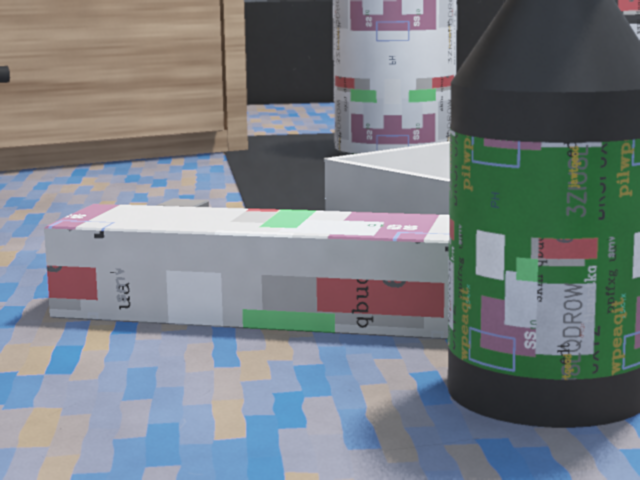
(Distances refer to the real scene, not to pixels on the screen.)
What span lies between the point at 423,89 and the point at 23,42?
271 mm

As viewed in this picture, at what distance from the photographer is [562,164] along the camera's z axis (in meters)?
0.323

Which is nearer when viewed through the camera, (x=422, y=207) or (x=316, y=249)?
(x=316, y=249)

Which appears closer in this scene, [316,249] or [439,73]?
[316,249]

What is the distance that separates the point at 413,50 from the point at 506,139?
1.548 feet

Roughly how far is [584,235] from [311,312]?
0.133 meters

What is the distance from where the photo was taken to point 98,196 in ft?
2.331

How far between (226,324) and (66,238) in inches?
2.78

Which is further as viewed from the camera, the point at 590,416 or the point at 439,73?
the point at 439,73

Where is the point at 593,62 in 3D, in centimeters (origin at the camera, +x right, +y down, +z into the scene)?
(7.6, -4.9, 32.2)

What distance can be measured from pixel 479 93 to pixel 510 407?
9.2cm

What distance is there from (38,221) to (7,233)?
3.1 cm

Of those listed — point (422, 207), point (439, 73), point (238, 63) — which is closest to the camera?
point (422, 207)

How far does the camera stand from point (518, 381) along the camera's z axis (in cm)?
34.0

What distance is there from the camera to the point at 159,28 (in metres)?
0.820

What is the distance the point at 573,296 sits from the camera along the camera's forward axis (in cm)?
33.1

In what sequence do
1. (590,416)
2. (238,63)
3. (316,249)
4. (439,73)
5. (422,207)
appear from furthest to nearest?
1. (238,63)
2. (439,73)
3. (422,207)
4. (316,249)
5. (590,416)

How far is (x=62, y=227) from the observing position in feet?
1.470

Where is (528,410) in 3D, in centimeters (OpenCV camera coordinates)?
(6.1, 5.0, 34.1)

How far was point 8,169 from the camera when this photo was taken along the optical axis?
802 millimetres

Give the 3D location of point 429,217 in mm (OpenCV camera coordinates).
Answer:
(43, -9, 455)

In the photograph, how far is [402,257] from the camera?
0.420 m

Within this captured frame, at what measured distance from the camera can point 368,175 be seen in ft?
1.940
